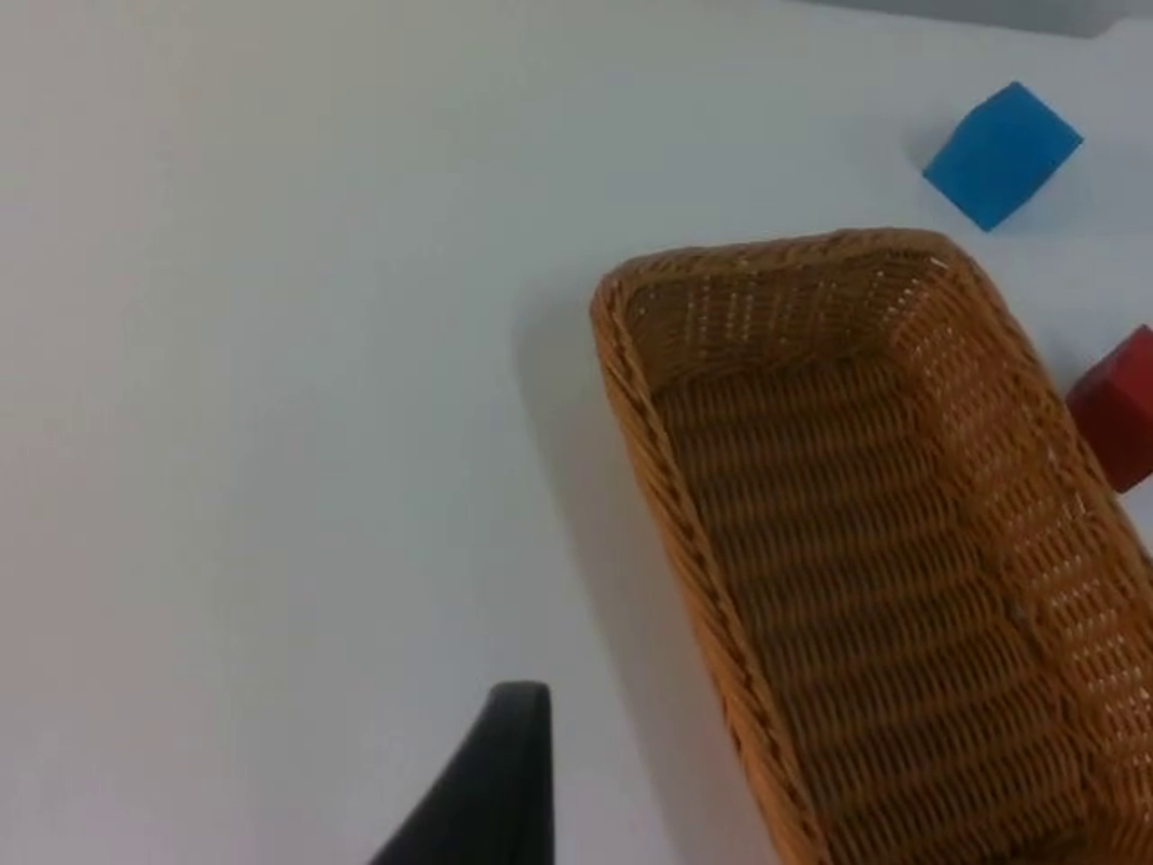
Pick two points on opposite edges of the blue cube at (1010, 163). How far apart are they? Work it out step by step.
Real span ≈ 5.2 cm
Opposite edges: (964, 121), (1037, 188)
Span in the image = √((1037 - 964)² + (188 - 121)²) = 99 px
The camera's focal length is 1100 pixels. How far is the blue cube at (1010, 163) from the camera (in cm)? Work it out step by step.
Depth = focal length × real span / span in the image = 1100 × 5.2 / 99 = 57.8 cm
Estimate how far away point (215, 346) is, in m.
0.462
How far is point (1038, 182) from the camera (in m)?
0.592
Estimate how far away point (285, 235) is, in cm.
50.0
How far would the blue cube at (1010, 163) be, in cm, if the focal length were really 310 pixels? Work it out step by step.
Depth = focal length × real span / span in the image = 310 × 5.2 / 99 = 16.3 cm
